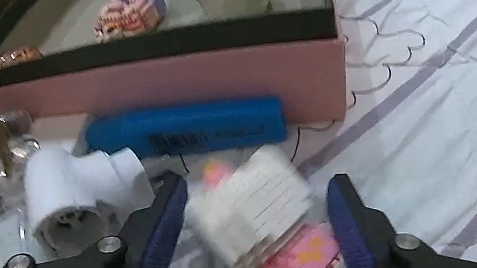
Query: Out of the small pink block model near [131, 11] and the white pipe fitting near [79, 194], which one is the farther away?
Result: small pink block model
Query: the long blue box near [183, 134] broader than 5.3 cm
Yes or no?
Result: no
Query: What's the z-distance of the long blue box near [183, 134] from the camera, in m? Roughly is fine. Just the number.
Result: 0.14
